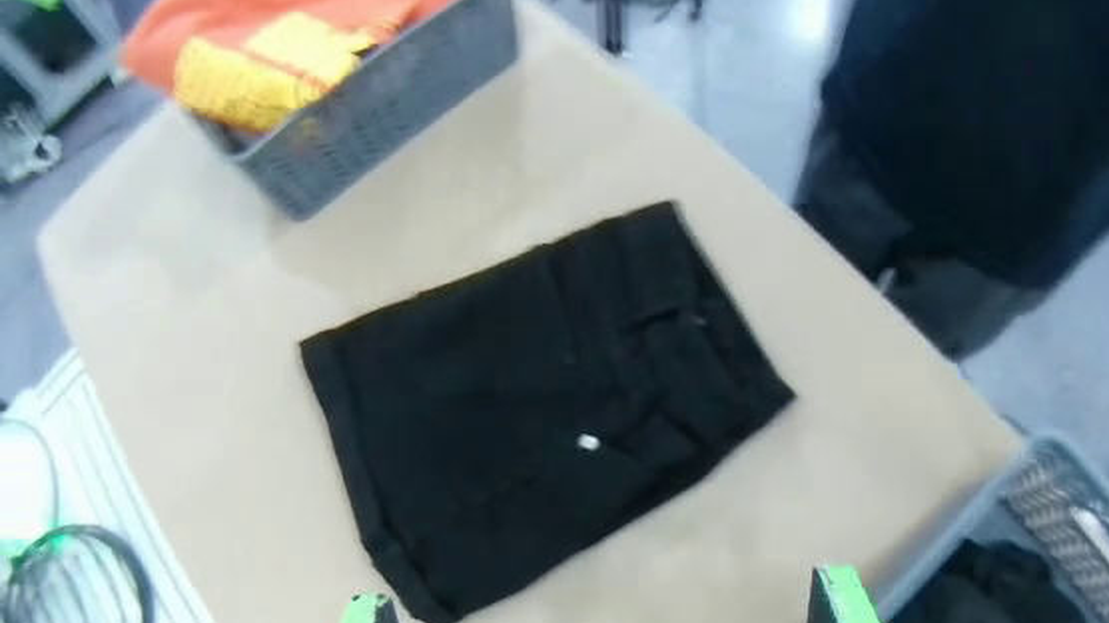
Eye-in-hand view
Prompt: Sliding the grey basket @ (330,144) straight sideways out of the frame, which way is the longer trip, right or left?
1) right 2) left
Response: 1)

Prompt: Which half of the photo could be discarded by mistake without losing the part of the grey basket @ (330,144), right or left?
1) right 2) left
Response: 1)

